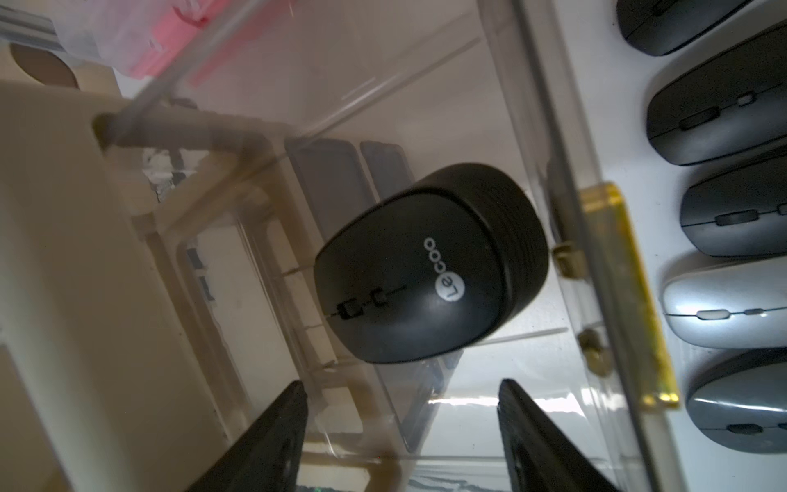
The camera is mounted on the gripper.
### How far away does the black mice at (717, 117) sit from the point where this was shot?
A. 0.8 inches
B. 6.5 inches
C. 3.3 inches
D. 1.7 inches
B

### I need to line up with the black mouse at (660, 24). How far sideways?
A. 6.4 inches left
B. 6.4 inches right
B

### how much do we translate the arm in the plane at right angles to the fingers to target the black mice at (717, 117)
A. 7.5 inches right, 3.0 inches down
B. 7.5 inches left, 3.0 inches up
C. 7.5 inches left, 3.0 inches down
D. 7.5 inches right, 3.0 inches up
D

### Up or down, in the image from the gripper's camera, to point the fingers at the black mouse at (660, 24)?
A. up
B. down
A

